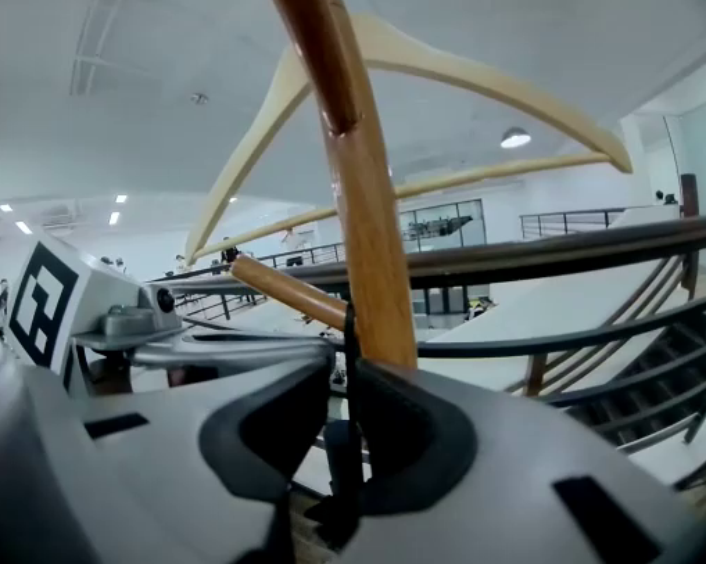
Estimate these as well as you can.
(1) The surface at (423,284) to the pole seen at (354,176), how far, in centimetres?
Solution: My estimate is 37.5 cm.
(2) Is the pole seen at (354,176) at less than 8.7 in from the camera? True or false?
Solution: True.
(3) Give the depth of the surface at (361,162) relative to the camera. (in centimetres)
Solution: 9.5 cm.
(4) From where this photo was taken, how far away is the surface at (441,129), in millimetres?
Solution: 3649 mm or so.
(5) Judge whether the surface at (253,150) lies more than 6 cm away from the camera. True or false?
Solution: True.
